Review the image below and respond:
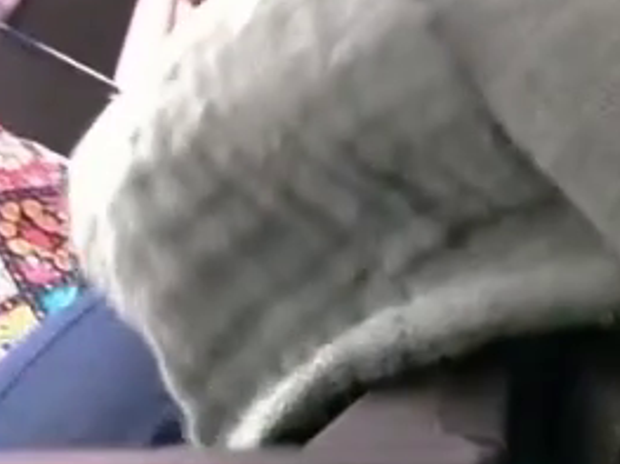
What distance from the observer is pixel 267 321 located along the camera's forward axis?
8.3 centimetres

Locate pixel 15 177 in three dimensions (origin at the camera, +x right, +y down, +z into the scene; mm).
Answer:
(-855, -168, 2439)

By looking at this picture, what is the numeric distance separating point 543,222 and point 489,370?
0.60 inches

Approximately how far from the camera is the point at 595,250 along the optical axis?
0.07 meters

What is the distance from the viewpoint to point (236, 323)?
0.08 meters

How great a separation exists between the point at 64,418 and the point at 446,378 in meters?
0.64

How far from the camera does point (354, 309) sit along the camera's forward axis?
79 mm

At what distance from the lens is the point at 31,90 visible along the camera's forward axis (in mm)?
2735

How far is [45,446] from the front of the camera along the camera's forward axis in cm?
66.3

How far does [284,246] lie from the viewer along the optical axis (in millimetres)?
81

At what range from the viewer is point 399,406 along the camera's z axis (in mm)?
64

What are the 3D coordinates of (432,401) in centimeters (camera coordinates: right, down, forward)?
(1.0, 1.4, 6.3)

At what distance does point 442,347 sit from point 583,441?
1.8 cm

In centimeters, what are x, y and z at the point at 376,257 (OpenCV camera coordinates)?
(0.7, 0.3, 7.8)

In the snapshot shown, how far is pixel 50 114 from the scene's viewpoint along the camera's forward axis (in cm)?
273.4
